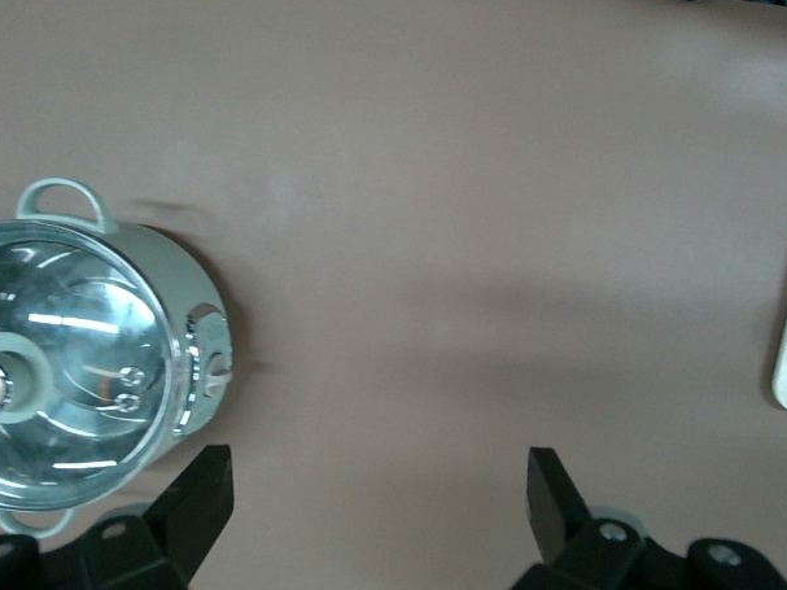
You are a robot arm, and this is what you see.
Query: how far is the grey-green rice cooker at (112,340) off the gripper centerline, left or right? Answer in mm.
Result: Left: 276mm
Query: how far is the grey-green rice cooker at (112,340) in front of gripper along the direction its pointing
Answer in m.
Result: About 0.311m
